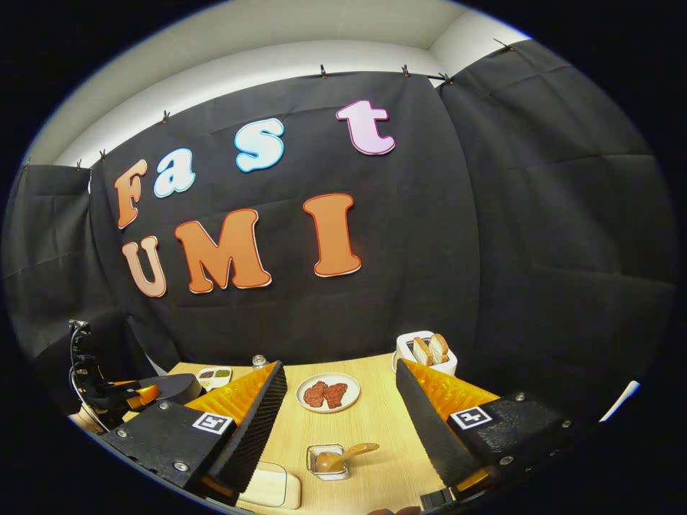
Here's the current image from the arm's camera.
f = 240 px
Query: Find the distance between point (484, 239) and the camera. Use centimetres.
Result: The depth is 74.5 cm.
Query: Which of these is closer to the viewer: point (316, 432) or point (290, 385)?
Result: Going with point (316, 432).
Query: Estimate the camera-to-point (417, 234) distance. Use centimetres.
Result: Point (417, 234) sits about 76.3 cm away.
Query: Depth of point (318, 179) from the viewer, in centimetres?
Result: Somewhere near 71.5 cm.
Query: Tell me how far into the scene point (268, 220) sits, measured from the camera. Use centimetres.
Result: I'd say 72.7 cm.
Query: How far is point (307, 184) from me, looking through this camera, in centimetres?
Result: The camera is 71.5 cm from point (307, 184).
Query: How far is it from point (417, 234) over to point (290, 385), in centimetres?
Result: Roughly 73.8 cm in a straight line.
